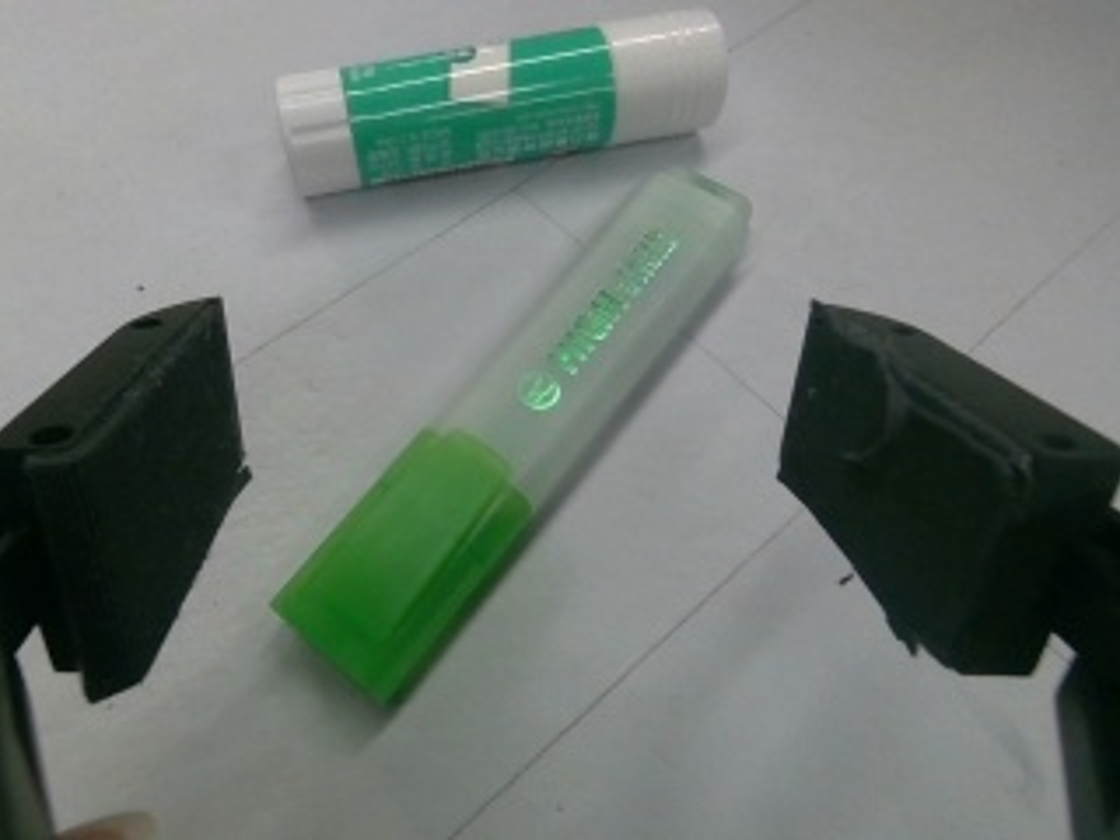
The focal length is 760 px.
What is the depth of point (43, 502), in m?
0.07
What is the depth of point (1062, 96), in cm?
18.1
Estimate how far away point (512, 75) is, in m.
0.16
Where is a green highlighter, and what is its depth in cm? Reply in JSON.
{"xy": [386, 586], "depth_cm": 11.7}
